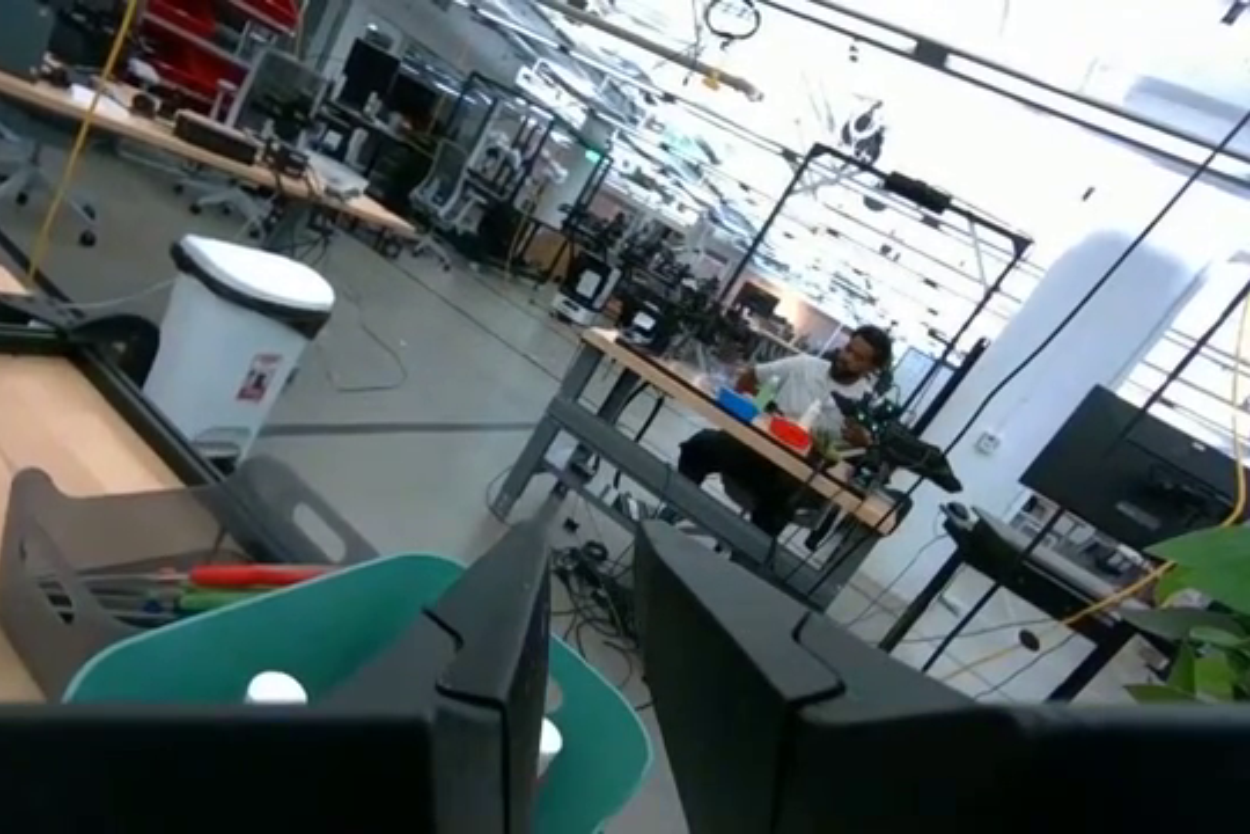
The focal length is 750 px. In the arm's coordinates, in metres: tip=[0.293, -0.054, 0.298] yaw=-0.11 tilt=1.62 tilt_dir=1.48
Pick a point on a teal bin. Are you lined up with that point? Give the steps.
Teal bin: at (322, 624)
Where the gripper would land if lowered vertically: below the picture
Offset right in the picture: about -0.029 m
Offset up in the picture: about 0.256 m
Picture right, in the arm's axes = (cos(yaw), sin(yaw)) = (cos(-0.11), sin(-0.11)) = (0.994, -0.110)
Picture up, in the arm's axes = (-sin(yaw), cos(yaw)) = (0.110, 0.994)
Move = offset right * picture right + offset up * picture up = -0.029 * (0.994, -0.110) + 0.256 * (0.110, 0.994) = (-0.001, 0.258) m
Target = tip + move = (0.293, -0.054) + (-0.001, 0.258) = (0.292, 0.204) m
Distance to move = sqrt((-0.001)^2 + 0.258^2) = 0.258 m
Lined up (within 0.02 m)? 0.258 >= 0.02, so no
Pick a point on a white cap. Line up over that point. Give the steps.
White cap: at (271, 684)
Where the gripper would land if lowered vertically: below the picture
Offset right in the picture: about -0.039 m
Offset up in the picture: about 0.184 m
Picture right, in the arm's axes = (cos(yaw), sin(yaw)) = (cos(-0.11), sin(-0.11)) = (0.994, -0.110)
Picture up, in the arm's axes = (-sin(yaw), cos(yaw)) = (0.110, 0.994)
Move = offset right * picture right + offset up * picture up = -0.039 * (0.994, -0.110) + 0.184 * (0.110, 0.994) = (-0.019, 0.187) m
Target = tip + move = (0.293, -0.054) + (-0.019, 0.187) = (0.274, 0.133) m
Distance to move = sqrt((-0.019)^2 + 0.187^2) = 0.188 m
Lined up before the move (within 0.02 m)? 0.188 >= 0.02, so no
